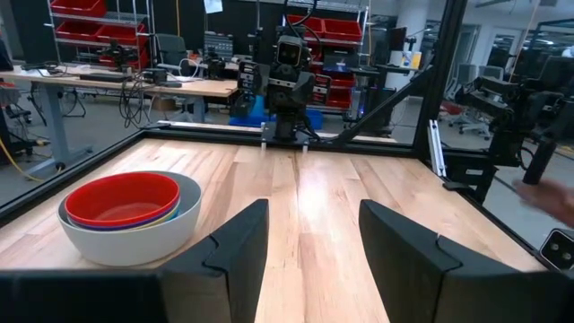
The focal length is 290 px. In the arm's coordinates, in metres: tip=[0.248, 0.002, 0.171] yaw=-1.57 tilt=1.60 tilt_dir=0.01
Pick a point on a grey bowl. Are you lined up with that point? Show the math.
Grey bowl: at (135, 242)
Spot straight below the gripper: below the picture
Gap right in the picture: about -0.161 m
Gap up in the picture: about 0.160 m
Picture right, in the arm's axes = (cos(yaw), sin(yaw)) = (cos(-1.57), sin(-1.57)) = (0.001, -1.000)
Picture up, in the arm's axes = (-sin(yaw), cos(yaw)) = (1.000, 0.001)
Move = gap right * picture right + gap up * picture up = -0.161 * (0.001, -1.000) + 0.160 * (1.000, 0.001) = (0.160, 0.161) m
New position = tip + move = (0.248, 0.002) + (0.160, 0.161) = (0.408, 0.163) m
Length of the move = sqrt(0.160^2 + 0.161^2) = 0.227 m
Lined up (within 0.02 m)? 0.227 >= 0.02, so no
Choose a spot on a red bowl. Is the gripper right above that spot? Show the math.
Red bowl: at (121, 202)
Spot straight below the gripper: below the picture
Gap right in the picture: about -0.225 m
Gap up in the picture: about 0.248 m
Picture right, in the arm's axes = (cos(yaw), sin(yaw)) = (cos(-1.57), sin(-1.57)) = (0.001, -1.000)
Picture up, in the arm's axes = (-sin(yaw), cos(yaw)) = (1.000, 0.001)
Move = gap right * picture right + gap up * picture up = -0.225 * (0.001, -1.000) + 0.248 * (1.000, 0.001) = (0.248, 0.225) m
New position = tip + move = (0.248, 0.002) + (0.248, 0.225) = (0.496, 0.227) m
Length of the move = sqrt(0.248^2 + 0.225^2) = 0.335 m
Lined up (within 0.02 m)? 0.335 >= 0.02, so no
